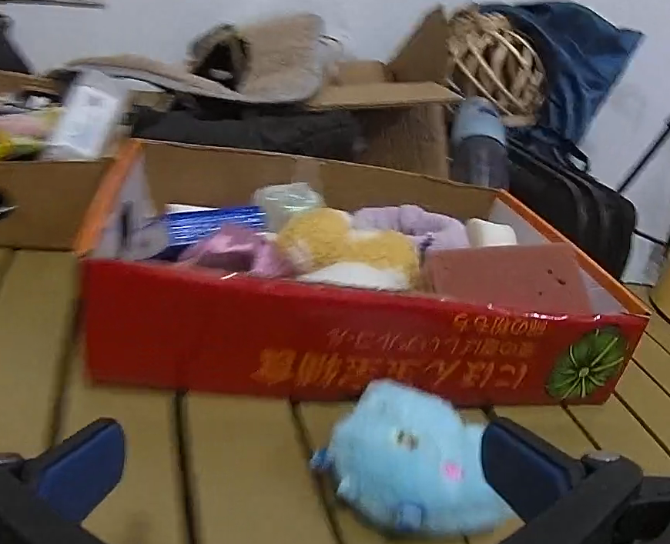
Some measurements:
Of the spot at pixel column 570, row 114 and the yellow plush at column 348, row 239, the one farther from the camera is the spot at pixel column 570, row 114.
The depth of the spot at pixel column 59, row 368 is 27.2 cm.
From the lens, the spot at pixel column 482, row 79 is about 89.0 cm away.
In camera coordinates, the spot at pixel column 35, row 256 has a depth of 36.7 cm.
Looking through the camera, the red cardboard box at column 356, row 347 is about 27.9 cm away.
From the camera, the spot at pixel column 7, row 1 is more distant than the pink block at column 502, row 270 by 42.6 cm.
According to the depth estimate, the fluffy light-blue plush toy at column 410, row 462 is 21.8 cm from the camera.
